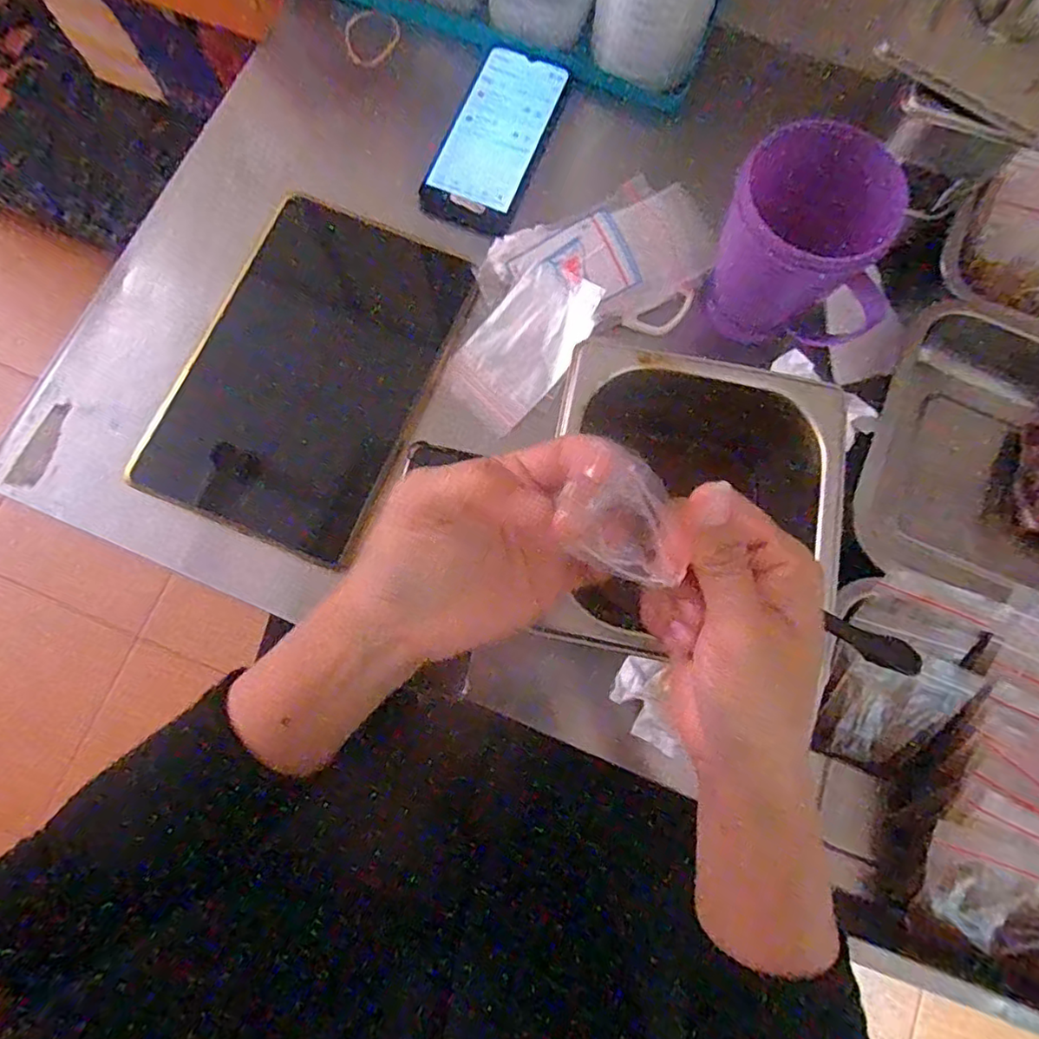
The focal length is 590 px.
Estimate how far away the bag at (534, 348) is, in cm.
43.5
